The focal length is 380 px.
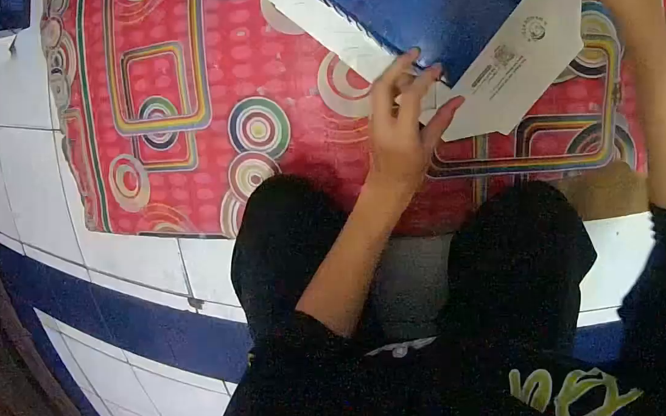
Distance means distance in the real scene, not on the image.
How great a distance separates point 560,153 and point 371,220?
0.29 meters

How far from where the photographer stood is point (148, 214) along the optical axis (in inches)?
22.29

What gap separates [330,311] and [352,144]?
21.2cm

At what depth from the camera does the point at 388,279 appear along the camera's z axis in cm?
50.9

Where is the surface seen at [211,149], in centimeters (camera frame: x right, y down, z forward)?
(-17.8, -7.7, 51.7)

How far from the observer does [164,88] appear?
48.5 cm

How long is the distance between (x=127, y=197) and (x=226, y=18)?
0.33m

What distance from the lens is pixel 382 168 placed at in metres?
0.34

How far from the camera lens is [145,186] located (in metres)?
0.55

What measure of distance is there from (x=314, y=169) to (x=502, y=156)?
0.826 ft

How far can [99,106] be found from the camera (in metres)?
0.52

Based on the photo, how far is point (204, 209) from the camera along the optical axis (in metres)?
0.55

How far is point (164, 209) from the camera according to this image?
559 millimetres

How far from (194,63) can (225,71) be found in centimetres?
5.0

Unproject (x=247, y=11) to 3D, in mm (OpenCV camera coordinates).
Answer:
(-123, -242, 429)

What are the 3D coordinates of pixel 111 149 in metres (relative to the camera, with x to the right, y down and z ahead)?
(-0.375, -0.075, 0.541)

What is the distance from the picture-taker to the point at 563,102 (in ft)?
1.35

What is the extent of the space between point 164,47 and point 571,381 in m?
0.59
